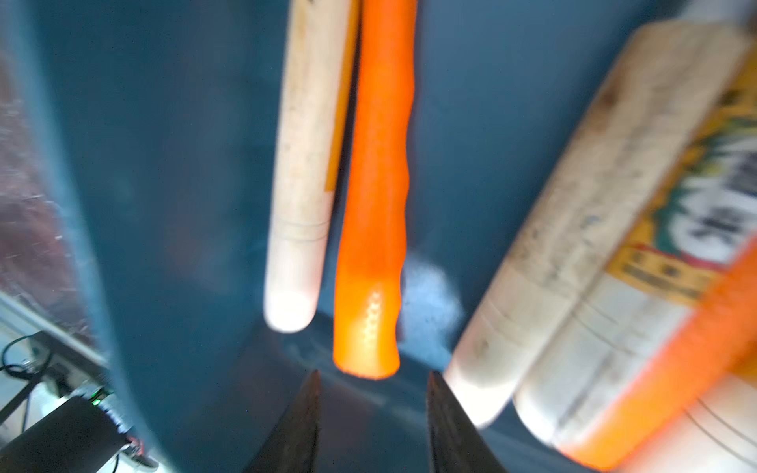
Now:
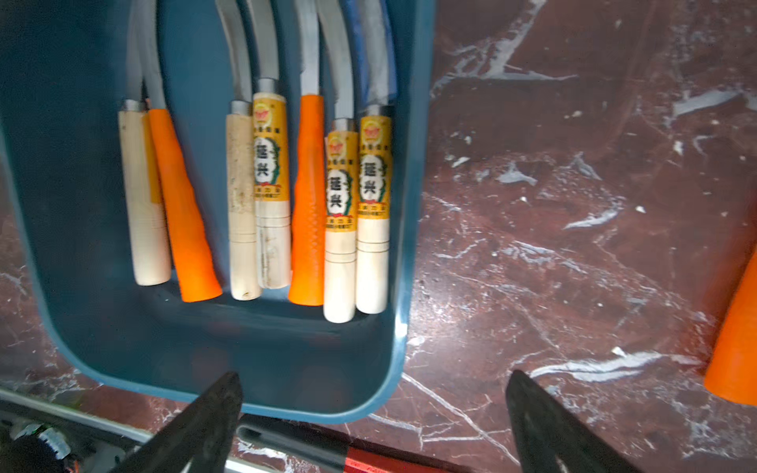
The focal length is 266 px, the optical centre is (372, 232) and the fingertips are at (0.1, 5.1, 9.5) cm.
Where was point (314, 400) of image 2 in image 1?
out of view
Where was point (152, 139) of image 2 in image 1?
[355, 41]
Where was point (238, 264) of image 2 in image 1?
[489, 372]
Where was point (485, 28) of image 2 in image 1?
out of view
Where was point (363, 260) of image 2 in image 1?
out of view
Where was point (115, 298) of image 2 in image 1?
[218, 328]
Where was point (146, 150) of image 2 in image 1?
[342, 69]
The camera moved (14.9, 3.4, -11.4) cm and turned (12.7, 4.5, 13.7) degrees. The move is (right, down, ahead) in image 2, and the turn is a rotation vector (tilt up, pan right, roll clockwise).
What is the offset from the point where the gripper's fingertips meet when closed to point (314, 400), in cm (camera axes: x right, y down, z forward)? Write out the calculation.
Same point in image 1: out of view, so can't triangulate
Depth ≈ 16.9 cm
Right of the camera ≈ -3.7 cm
Down from the camera ≈ 10.0 cm
Offset = (right, down, depth) - fingertips = (-3.7, 10.0, 16.9) - (0.1, 5.1, 9.5) = (-3.8, 4.9, 7.4) cm
Between the fingers? no
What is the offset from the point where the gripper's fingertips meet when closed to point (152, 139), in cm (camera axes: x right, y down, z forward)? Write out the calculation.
Same point in image 1: (355, 41)
Lens distortion: small
Corrected for the turn = (355, 41) rotated by (-12.7, -4.5, -13.7) degrees = (303, 127)
Parallax in x = 303 - 152 = 151 px
Pixels from centre = 303 - 372 = -69 px
Depth = (focal length × move right - pixels from centre × move ahead) / parallax = (266 × 14.9 - (-69) × (-11.4)) / 151 = (3963.4 - 786.6) / 151 = 3176.8 / 151 = 21.0 cm
Right of the camera ≈ -17.5 cm
Down from the camera ≈ -6.9 cm
Offset = (right, down, depth) - fingertips = (-17.5, -6.9, 21.0) - (0.1, 5.1, 9.5) = (-17.6, -12.0, 11.5) cm
Between the fingers? no
